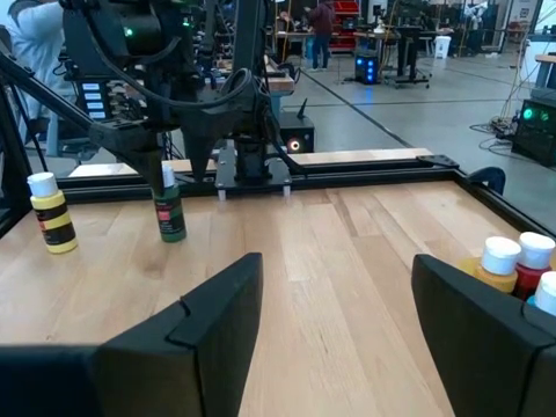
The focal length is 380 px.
Operator: distance left right from fingers to the green paint bottle located at [167, 202] in mm?
Robot: left: 187
Operator: Along the gripper's pointing direction, would the green paint bottle located at [167, 202] lie beyond a 200 millimeters advance?
Robot: Yes
